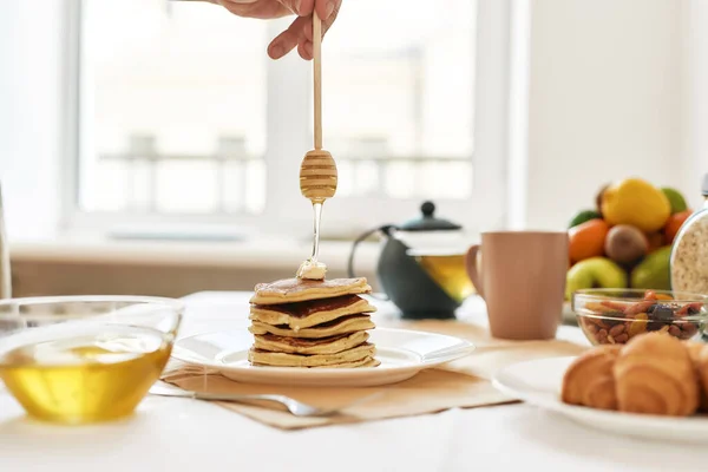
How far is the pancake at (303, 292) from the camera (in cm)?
67.0
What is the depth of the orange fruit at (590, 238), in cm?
125.7
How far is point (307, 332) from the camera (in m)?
0.667
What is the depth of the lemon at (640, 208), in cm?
124.7
